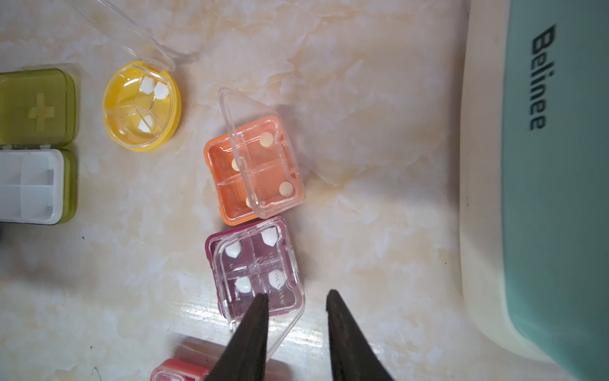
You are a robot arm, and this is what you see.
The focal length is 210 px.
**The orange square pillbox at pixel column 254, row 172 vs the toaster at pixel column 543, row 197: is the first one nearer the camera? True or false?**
false

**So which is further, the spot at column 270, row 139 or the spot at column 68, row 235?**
The spot at column 68, row 235, by depth.

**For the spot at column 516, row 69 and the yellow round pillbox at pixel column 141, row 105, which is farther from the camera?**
Farther: the yellow round pillbox at pixel column 141, row 105

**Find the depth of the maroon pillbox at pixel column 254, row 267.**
17.2 cm or so.

